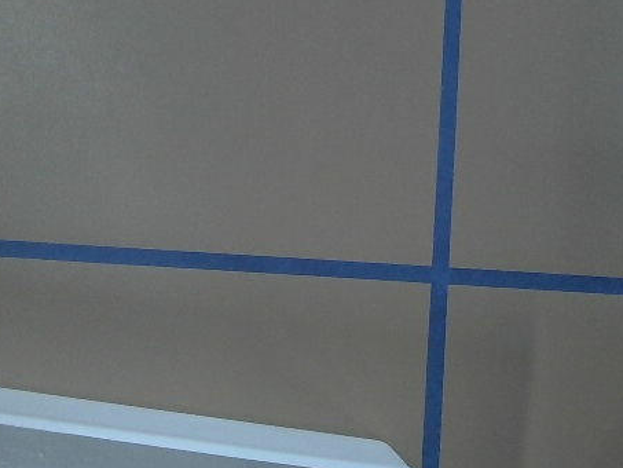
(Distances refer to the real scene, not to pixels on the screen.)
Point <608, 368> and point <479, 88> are 7 inches apart.
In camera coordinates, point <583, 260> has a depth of 14 inches.
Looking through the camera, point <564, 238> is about 14 inches away.
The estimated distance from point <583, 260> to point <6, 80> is 14 inches.
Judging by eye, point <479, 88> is 15 inches from the camera.
